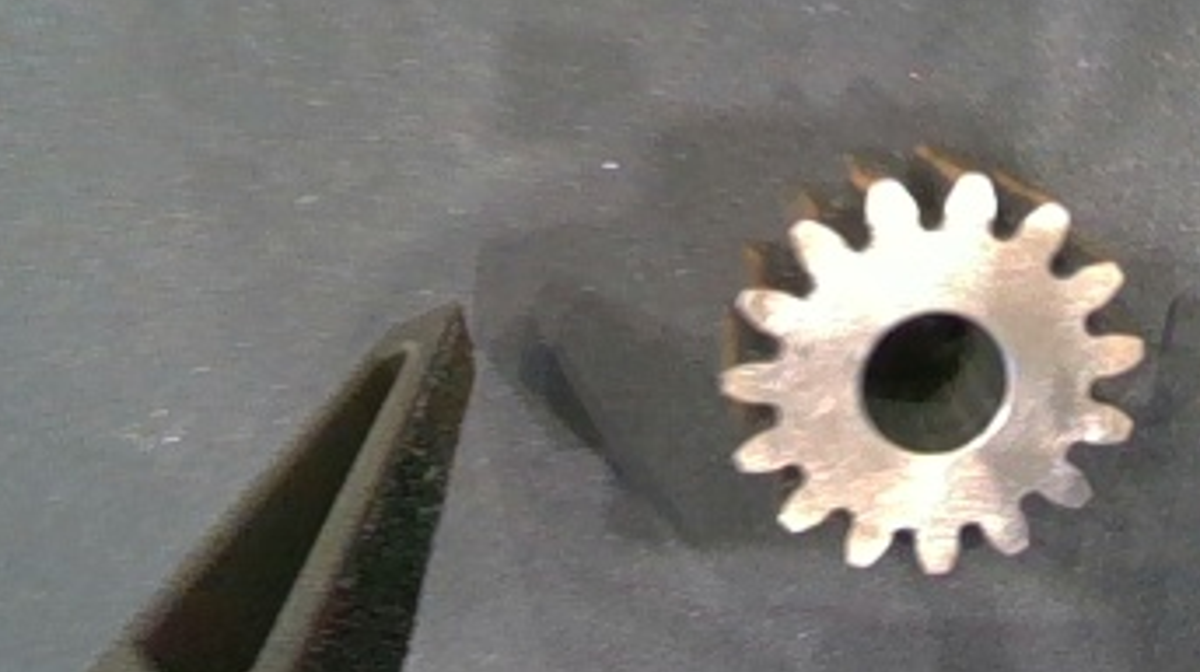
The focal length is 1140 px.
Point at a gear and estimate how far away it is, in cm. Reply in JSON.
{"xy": [925, 383], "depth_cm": 12.8}
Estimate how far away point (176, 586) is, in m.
0.087
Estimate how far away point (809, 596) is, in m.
0.151
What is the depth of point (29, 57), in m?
0.125
